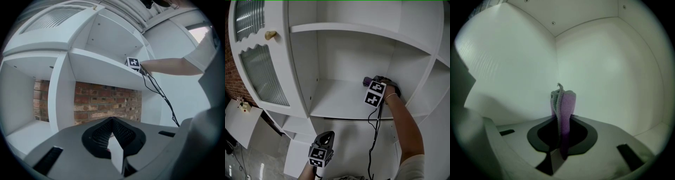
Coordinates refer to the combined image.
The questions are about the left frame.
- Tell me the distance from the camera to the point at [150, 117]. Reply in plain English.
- Around 50.4 centimetres.
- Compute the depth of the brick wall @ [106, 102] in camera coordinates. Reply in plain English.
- Approximately 45.8 centimetres.
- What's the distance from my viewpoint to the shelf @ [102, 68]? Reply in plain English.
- I'd say 15.6 centimetres.
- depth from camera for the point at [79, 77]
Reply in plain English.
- Around 22.4 centimetres.
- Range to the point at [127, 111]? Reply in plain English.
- The camera is 59.8 centimetres from the point at [127, 111].
